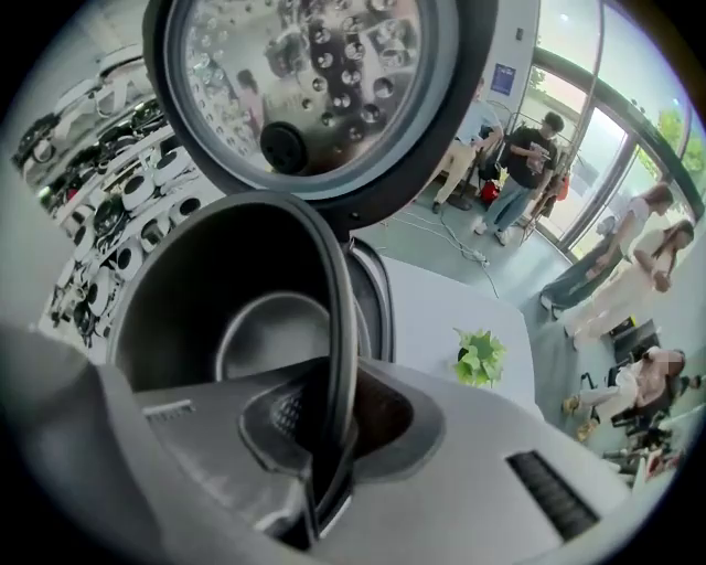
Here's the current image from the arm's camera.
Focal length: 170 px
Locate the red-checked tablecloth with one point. not found
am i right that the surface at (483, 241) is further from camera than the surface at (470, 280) yes
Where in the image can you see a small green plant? (480, 354)
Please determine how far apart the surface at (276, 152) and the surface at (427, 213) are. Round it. 7 ft
